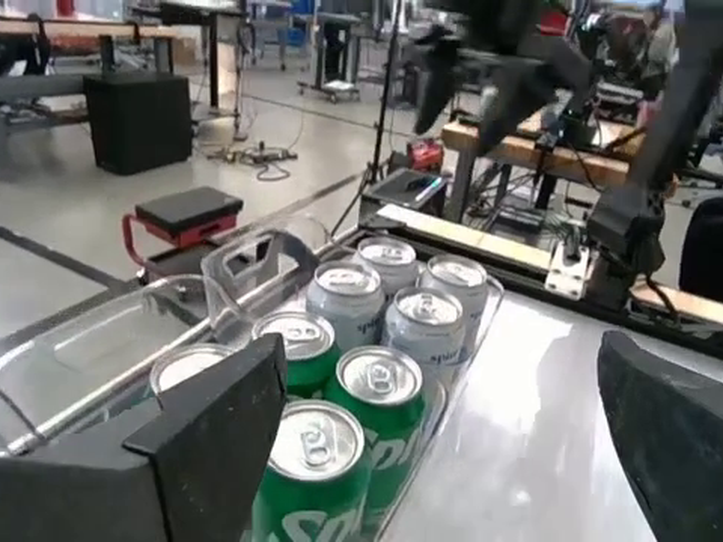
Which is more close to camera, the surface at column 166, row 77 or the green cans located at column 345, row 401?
The green cans located at column 345, row 401.
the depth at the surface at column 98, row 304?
Approximately 79.8 inches.
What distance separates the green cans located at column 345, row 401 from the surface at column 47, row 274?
Approximately 92.0 inches.
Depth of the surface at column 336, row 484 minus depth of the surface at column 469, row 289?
Approximately -7.1 inches.
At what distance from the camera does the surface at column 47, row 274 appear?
Approximately 86.7 inches.
